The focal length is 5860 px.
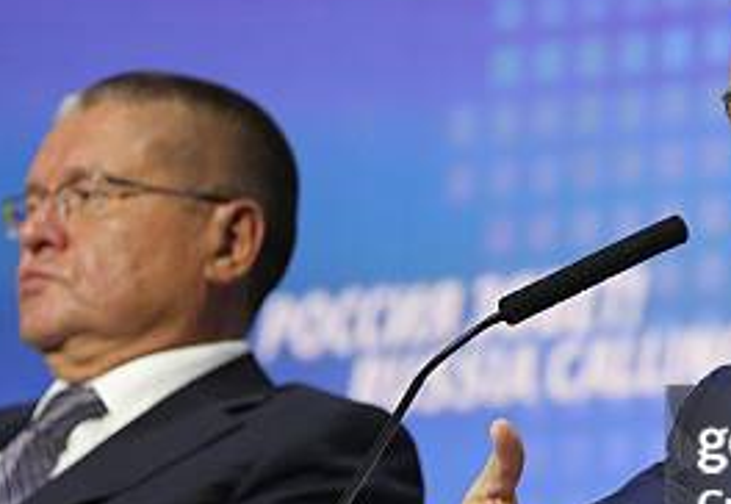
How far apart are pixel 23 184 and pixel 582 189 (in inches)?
51.4

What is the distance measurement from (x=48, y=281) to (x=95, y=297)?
11cm

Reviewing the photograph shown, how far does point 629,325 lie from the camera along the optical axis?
8821mm

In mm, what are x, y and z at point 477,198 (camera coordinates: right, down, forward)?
(175, -84, 9155)

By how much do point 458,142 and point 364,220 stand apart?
0.24 metres

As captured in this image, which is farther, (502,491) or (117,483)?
(117,483)

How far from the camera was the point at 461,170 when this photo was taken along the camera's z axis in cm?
921

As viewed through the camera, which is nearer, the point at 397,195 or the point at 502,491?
the point at 502,491

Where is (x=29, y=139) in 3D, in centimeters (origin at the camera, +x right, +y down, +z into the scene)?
(-57, -19, 992)

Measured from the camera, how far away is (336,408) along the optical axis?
8.15 metres

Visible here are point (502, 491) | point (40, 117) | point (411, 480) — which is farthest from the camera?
point (40, 117)

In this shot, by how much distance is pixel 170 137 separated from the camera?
29.1 ft

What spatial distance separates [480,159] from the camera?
361 inches

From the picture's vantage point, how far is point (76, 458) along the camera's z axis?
8.41 m

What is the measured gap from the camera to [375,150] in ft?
30.8

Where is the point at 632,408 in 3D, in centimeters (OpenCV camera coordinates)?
(40, 24, 882)

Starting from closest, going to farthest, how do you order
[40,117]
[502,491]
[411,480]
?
[502,491]
[411,480]
[40,117]

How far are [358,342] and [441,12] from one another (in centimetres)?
54

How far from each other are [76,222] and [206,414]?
0.62 meters

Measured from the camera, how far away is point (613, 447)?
884cm

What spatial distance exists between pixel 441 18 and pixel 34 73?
0.92m

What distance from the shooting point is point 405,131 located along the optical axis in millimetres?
9354

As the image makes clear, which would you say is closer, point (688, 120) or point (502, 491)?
point (502, 491)
